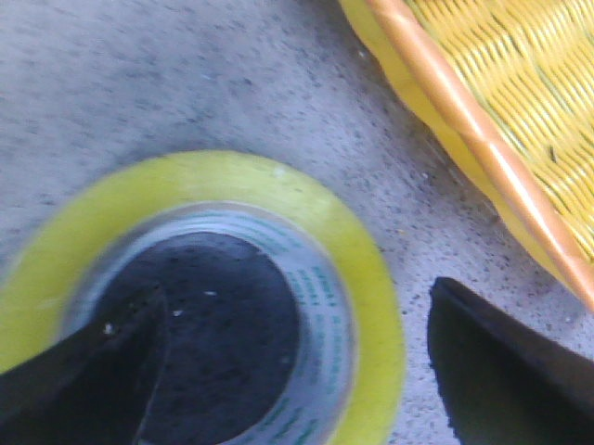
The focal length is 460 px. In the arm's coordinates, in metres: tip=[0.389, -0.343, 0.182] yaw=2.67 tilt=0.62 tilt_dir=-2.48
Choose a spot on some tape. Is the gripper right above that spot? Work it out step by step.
Tape: at (341, 396)
Spot straight below the gripper: (246, 320)
Offset right in the image: about 0.038 m
Offset up in the image: about -0.028 m
Image right, in the arm's axes = (cos(yaw), sin(yaw)) = (cos(2.67), sin(2.67)) = (-0.891, 0.454)
Image up, in the arm's axes = (-sin(yaw), cos(yaw)) = (-0.454, -0.891)
Move = offset right * image right + offset up * image up = 0.038 * (-0.891, 0.454) + (-0.028) * (-0.454, -0.891) = (-0.021, 0.042) m
New position = tip + move = (0.389, -0.343) + (-0.021, 0.042) = (0.368, -0.301) m
Length of the move = sqrt((-0.021)^2 + 0.042^2) = 0.047 m
Lined up (within 0.02 m)? 0.047 >= 0.02, so no
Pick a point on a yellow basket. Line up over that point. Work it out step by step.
Yellow basket: at (496, 73)
Spot straight below the gripper: (246, 320)
Offset right in the image: about 0.096 m
Offset up in the image: about 0.104 m
Image right, in the arm's axes = (cos(yaw), sin(yaw)) = (cos(2.67), sin(2.67)) = (-0.891, 0.454)
Image up, in the arm's axes = (-sin(yaw), cos(yaw)) = (-0.454, -0.891)
Move = offset right * image right + offset up * image up = 0.096 * (-0.891, 0.454) + 0.104 * (-0.454, -0.891) = (-0.133, -0.049) m
New position = tip + move = (0.389, -0.343) + (-0.133, -0.049) = (0.256, -0.392) m
Length of the move = sqrt((-0.133)^2 + (-0.049)^2) = 0.142 m
Lined up before moving (within 0.02 m)? 0.142 >= 0.02, so no
